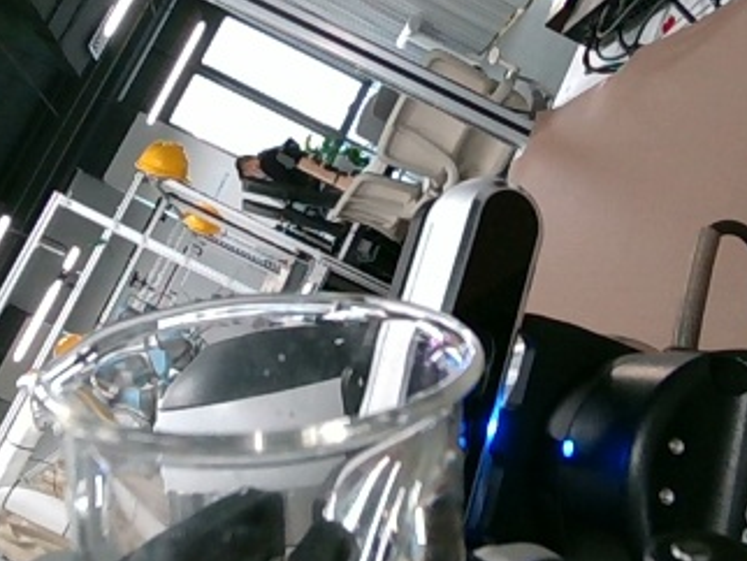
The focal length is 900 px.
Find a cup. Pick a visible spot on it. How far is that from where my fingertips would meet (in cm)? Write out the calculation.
Where the fingertips would meet: pixel (305, 492), depth ≈ 16.4 cm
Cup: pixel (263, 457), depth ≈ 8.9 cm
Forward = object depth - fingertip depth = 8.9 - 16.4 = -7.5 cm
Right of the fingertips ≈ 0.1 cm
Down from the fingertips ≈ -3.1 cm
Total distance = √(forward² + right² + down²) = √((-7.5)² + 0.1² + (-3.1)²) = 8.1 cm
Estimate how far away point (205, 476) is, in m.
0.090
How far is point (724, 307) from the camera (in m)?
0.558
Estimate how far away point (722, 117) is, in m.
0.696
